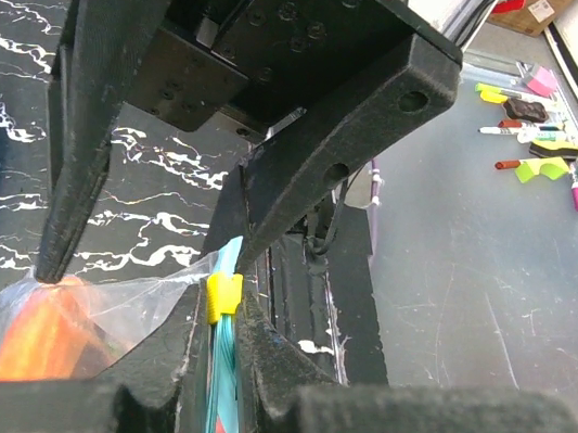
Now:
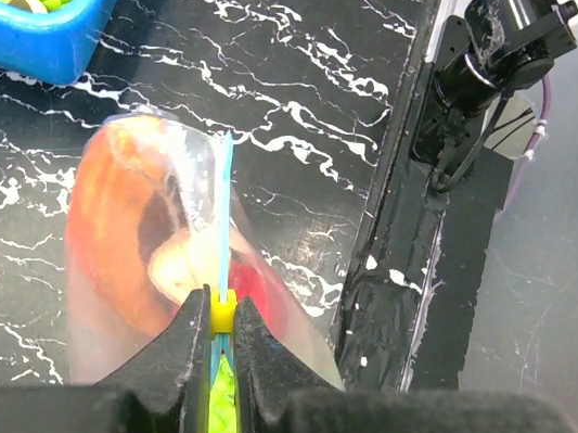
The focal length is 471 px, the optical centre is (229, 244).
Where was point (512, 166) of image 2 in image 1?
[366, 214]
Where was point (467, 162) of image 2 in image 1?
[335, 222]
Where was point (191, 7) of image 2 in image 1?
[36, 149]
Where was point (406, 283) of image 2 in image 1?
[317, 349]
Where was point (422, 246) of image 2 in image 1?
[319, 310]
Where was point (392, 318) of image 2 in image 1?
hidden
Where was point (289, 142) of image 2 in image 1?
[169, 252]
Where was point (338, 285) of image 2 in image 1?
hidden
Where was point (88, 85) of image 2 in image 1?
out of view
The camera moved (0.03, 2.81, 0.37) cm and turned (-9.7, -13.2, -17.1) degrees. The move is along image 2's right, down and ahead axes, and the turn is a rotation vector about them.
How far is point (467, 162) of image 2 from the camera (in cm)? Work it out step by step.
In image 1: (335, 222)
Lens distortion: small
Without the rotation = (335, 222) rotated by (9.7, 13.2, 17.1) degrees = (474, 189)
Disparity in y = 189 - 162 = 27 px
Pixels from centre = 189 - 244 = -55 px
Depth = (focal length * move down - pixels from centre * move ahead) / disparity = (471 * 2.81 - (-55) * 0.37) / 27 = (1323.51 - (-20.35)) / 27 = 1343.86 / 27 = 49.8 cm
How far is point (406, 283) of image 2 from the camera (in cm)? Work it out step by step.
In image 1: (317, 349)
Lens distortion: small
Without the rotation = (317, 349) rotated by (9.7, 13.2, 17.1) degrees = (405, 311)
Disparity in y = 311 - 283 = 28 px
Pixels from centre = 311 - 244 = 67 px
Depth = (focal length * move down - pixels from centre * move ahead) / disparity = (471 * 2.81 - 67 * 0.37) / 28 = (1323.51 - 24.79) / 28 = 1298.72 / 28 = 46.4 cm
